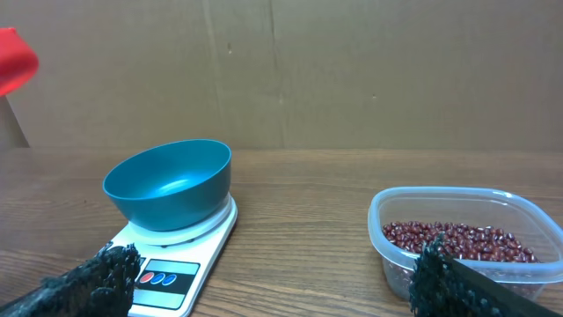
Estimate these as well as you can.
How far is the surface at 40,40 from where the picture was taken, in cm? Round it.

The depth of the surface at 40,40 is 70cm.

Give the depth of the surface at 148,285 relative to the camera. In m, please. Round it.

Along the camera's viewing axis, the surface at 148,285 is 0.31m out.

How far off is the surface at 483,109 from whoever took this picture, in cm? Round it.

In camera coordinates, the surface at 483,109 has a depth of 52cm.

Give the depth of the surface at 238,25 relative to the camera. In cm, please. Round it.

Measured from the camera, the surface at 238,25 is 57cm away.

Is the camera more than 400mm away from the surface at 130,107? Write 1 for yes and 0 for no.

1

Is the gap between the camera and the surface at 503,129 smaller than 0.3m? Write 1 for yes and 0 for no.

0

